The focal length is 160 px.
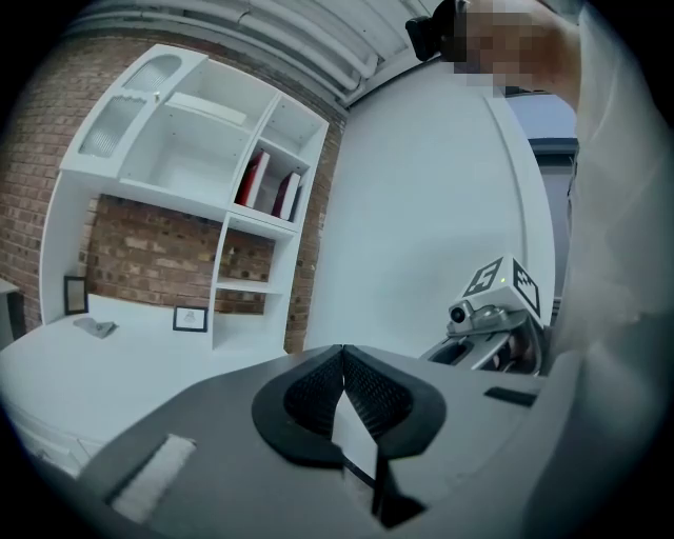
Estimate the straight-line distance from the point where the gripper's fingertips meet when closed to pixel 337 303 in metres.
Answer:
0.824

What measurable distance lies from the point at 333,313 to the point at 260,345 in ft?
1.476

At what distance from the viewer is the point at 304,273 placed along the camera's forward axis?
1.046 meters

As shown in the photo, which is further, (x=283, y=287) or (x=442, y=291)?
(x=283, y=287)

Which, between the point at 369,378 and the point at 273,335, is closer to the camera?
the point at 369,378

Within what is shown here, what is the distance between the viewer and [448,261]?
0.556 metres

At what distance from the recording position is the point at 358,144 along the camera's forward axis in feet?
3.357

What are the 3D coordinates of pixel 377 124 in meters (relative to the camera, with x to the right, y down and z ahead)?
(0.279, -1.059, 0.923)

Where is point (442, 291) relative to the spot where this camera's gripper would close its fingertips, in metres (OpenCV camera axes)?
(0.392, 0.036, 0.443)

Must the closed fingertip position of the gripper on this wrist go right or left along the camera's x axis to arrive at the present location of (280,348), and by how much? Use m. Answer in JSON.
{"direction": "left", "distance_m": 0.260}

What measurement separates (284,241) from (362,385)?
72.1 centimetres

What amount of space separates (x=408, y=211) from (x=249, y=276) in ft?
2.902

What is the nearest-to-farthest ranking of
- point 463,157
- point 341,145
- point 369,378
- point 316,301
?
point 369,378
point 463,157
point 316,301
point 341,145

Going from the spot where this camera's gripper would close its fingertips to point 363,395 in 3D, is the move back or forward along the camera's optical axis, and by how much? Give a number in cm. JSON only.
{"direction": "back", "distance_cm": 3.1}

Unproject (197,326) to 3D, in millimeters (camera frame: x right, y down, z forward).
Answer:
(-628, 260, 542)

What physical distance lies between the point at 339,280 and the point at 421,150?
34.15 inches

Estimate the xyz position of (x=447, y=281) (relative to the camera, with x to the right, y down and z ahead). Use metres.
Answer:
(0.416, 0.053, 0.549)

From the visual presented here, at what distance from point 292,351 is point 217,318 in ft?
1.839

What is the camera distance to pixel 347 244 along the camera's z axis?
3.088ft

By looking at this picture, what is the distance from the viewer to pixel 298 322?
3.371 ft

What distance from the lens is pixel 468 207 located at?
518 mm

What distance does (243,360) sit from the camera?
0.464 metres

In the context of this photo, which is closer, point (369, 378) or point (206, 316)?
point (369, 378)

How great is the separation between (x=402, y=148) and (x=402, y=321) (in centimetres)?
93.6

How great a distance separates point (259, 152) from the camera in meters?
0.570

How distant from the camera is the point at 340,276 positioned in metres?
0.934

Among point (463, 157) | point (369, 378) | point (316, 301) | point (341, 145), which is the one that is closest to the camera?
point (369, 378)
